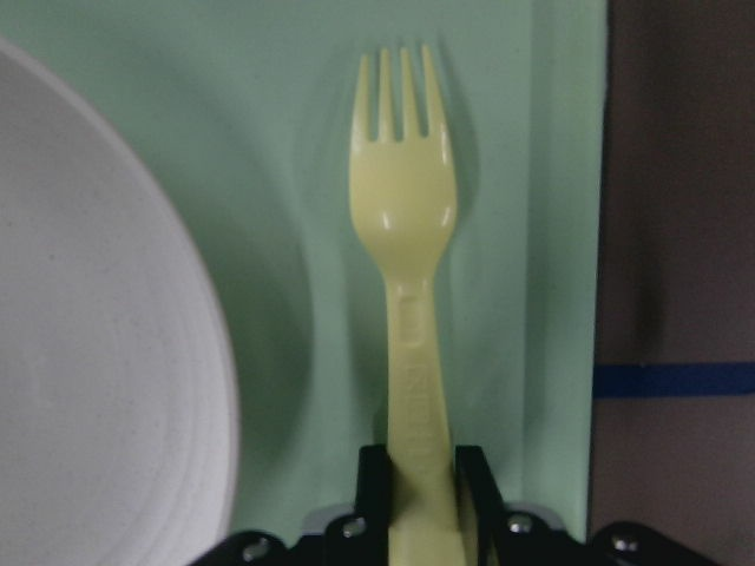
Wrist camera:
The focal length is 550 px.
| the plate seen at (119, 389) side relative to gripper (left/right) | left |
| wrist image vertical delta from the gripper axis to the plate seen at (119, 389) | 3.0 centimeters up |
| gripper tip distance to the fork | 8.8 centimeters |
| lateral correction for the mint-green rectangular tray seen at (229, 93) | left |
